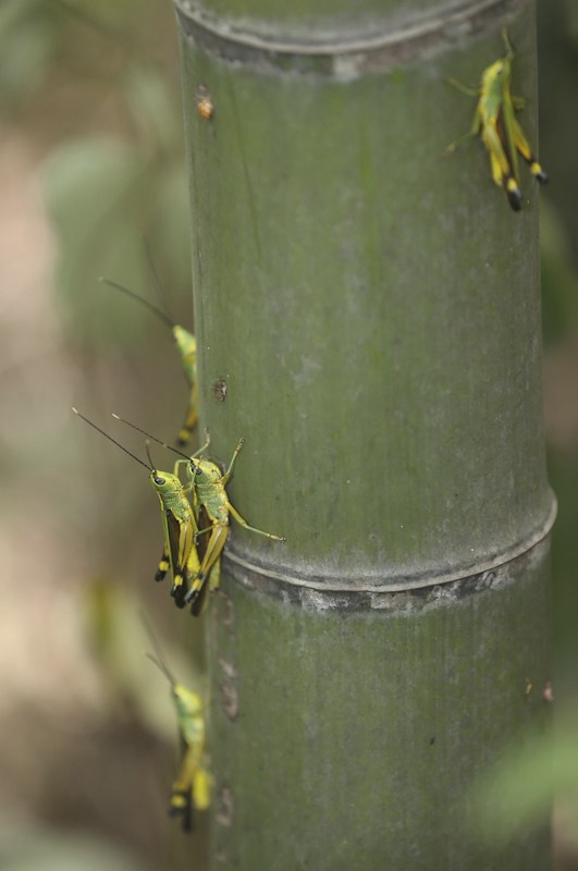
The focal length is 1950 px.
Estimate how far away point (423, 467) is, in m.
0.326
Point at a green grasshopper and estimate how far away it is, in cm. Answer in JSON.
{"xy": [192, 746], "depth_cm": 40.9}
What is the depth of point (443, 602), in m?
0.338
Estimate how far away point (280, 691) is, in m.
0.353
